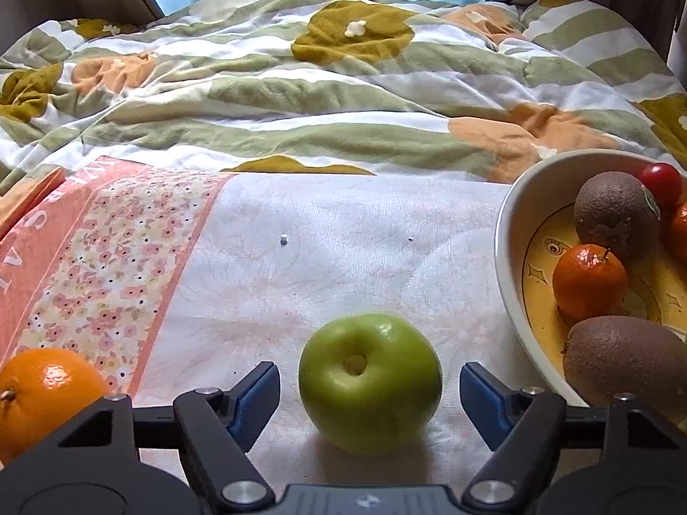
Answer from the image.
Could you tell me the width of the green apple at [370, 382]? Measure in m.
0.051 m
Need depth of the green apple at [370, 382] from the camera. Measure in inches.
5.3 in
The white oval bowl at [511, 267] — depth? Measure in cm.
17.5 cm
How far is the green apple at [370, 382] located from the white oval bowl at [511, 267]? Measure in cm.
8.3 cm
